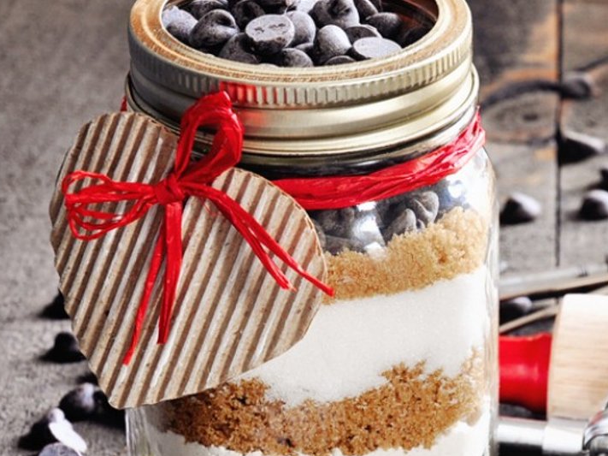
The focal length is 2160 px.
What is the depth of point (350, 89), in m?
0.461
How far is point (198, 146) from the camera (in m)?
0.473
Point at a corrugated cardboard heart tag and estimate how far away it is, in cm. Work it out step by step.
Pixel: (207, 282)
Edge pixels: (73, 148), (256, 367)
Size in pixels = √((256 − 73)² + (367 − 148)²) = 285 px
Actual size ≈ 6.3 cm
Distance = focal length × actual size / size in pixels = 2160 × 6.3 / 285 = 47.7 cm
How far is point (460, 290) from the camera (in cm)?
50.3
